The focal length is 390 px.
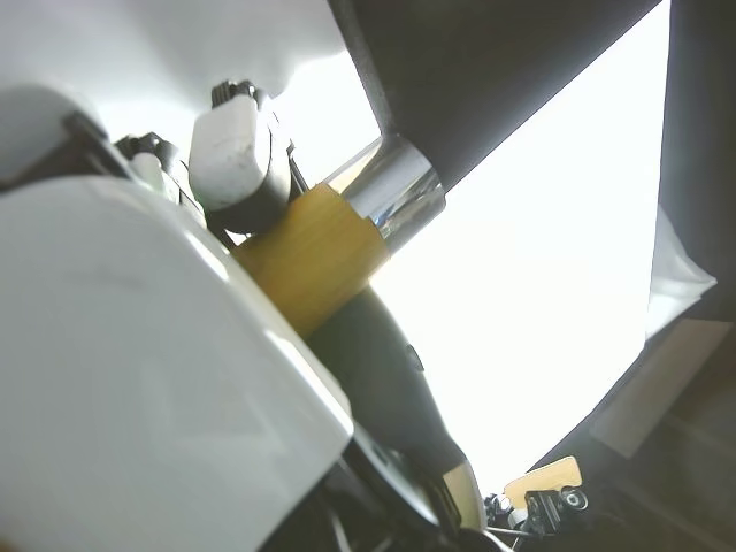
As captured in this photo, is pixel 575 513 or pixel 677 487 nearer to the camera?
pixel 575 513

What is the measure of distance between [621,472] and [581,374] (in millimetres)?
1333

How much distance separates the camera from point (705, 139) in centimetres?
45.1

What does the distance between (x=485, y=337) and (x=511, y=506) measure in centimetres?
17.3

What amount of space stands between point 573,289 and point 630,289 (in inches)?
5.80

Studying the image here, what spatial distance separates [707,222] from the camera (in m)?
0.53

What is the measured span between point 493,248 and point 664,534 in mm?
1725

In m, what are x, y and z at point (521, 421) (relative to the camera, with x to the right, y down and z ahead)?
(0.200, 0.162, 0.548)

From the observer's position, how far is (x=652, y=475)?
5.008 ft

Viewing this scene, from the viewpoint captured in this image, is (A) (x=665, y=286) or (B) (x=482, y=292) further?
(A) (x=665, y=286)

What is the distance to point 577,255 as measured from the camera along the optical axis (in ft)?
1.48

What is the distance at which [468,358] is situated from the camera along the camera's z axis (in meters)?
0.43

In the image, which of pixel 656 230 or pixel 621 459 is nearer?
pixel 656 230

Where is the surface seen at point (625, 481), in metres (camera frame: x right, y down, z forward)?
(1.006, 0.716, 1.544)

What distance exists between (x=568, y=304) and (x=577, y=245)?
80 millimetres

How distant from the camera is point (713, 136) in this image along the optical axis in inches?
17.63

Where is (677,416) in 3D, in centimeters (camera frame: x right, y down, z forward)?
(125.5, 45.9, 157.6)

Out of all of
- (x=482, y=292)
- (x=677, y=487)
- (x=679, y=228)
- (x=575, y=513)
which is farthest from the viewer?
(x=677, y=487)

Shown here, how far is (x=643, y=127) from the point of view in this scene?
0.41m

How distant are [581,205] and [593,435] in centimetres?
153.8

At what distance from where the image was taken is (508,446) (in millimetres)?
562

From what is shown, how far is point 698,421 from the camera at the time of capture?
1553 mm

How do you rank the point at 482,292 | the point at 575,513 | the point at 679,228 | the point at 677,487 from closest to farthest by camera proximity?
the point at 575,513, the point at 482,292, the point at 679,228, the point at 677,487
